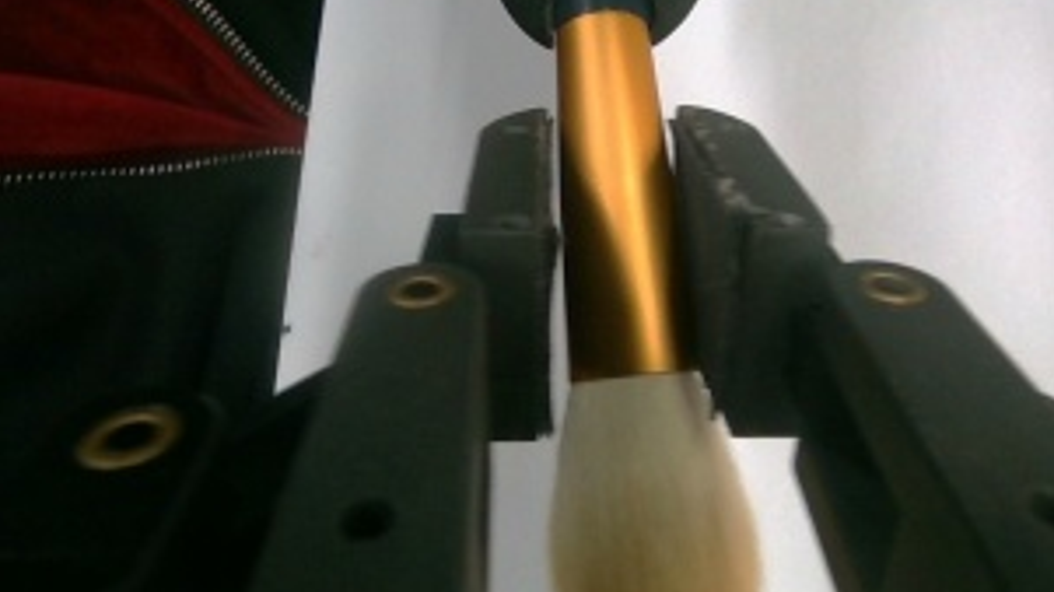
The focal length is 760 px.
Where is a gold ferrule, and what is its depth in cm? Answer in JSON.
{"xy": [614, 159], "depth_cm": 8.7}
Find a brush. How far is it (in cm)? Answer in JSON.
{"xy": [656, 562], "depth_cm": 7.1}
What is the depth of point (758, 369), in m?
0.08
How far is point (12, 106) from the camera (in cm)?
18.6
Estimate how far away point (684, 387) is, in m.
0.08
